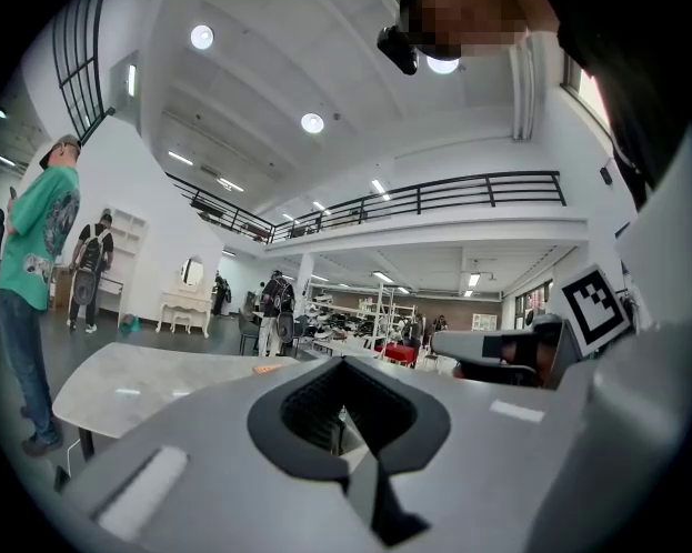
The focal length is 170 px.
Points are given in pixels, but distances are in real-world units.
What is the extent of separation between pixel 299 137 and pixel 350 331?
523.2 cm

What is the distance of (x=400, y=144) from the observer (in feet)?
12.06

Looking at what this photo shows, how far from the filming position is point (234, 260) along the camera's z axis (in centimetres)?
483.5

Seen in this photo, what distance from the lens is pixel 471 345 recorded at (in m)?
0.12

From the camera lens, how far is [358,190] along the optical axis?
5.25 m

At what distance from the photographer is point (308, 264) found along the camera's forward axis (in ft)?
13.68

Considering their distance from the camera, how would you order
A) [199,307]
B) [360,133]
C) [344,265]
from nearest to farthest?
[199,307], [360,133], [344,265]

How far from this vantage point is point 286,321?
2.38 meters

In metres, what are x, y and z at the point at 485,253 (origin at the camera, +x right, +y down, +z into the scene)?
(2.996, -0.480, 2.979)

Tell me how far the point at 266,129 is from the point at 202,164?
3103mm

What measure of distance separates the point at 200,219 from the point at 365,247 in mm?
3540

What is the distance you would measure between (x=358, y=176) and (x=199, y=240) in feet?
15.22

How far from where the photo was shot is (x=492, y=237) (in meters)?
1.90

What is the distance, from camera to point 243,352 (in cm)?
250.6

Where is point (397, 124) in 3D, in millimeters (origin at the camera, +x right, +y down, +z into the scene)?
(1289, -3747, 3196)

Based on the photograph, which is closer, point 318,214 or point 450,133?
point 450,133

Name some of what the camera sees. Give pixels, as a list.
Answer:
- table [134,382]

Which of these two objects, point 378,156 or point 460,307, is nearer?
point 378,156
